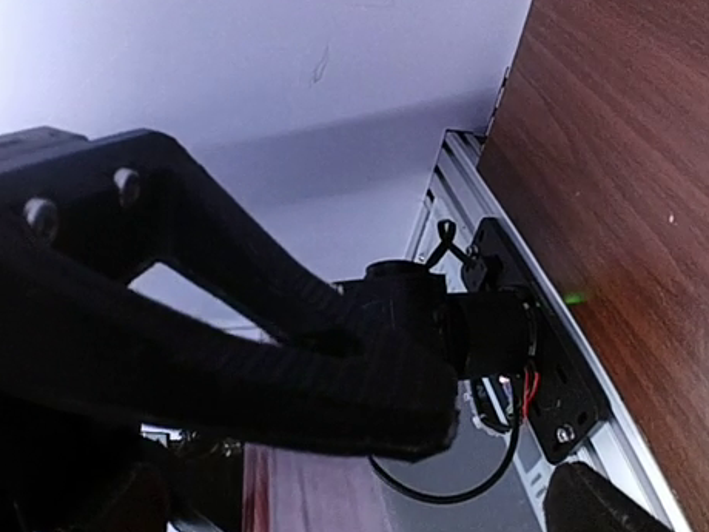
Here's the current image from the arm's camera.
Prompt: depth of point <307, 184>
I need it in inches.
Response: 20.7

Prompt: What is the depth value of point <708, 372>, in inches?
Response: 8.6

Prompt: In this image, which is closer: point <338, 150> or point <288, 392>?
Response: point <288, 392>

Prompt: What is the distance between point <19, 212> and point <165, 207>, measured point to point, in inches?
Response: 1.3

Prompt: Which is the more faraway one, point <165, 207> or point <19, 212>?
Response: point <165, 207>

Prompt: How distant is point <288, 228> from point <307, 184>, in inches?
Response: 2.4

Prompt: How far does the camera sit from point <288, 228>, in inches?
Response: 22.1

